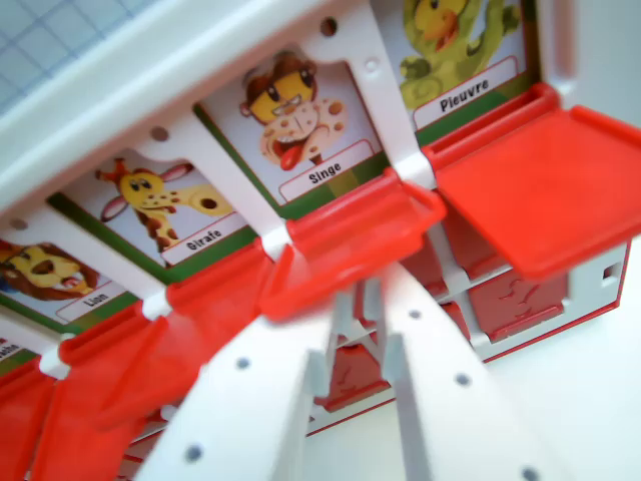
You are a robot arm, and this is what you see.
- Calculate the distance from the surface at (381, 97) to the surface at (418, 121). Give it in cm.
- 1.2cm
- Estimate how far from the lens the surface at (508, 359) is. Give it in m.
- 0.131m
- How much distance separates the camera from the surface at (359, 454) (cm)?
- 14.0cm
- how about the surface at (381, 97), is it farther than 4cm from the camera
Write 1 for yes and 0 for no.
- 1
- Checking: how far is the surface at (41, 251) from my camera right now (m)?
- 0.071m
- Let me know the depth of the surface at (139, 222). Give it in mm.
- 72mm
